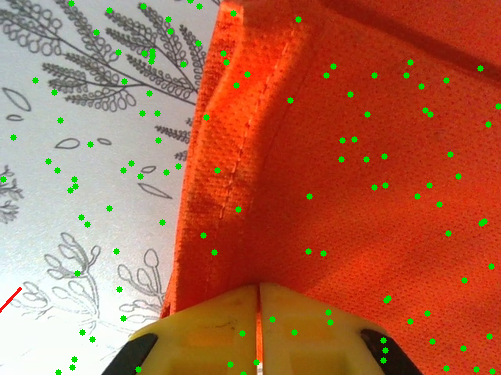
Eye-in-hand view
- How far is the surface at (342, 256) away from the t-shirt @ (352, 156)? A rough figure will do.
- It's about 3 centimetres.
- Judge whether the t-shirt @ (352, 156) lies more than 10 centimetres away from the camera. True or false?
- False
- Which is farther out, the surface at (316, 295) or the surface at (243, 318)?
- The surface at (316, 295) is the farther one.
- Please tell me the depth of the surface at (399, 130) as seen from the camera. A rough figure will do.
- The surface at (399, 130) sits about 8 centimetres away.
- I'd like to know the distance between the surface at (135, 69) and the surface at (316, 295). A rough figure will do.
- Approximately 8 centimetres.
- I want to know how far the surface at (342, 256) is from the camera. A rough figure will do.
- I'd say 9 centimetres.
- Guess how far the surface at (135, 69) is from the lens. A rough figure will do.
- The surface at (135, 69) sits about 7 centimetres away.
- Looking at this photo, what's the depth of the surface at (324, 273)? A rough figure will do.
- Maybe 9 centimetres.
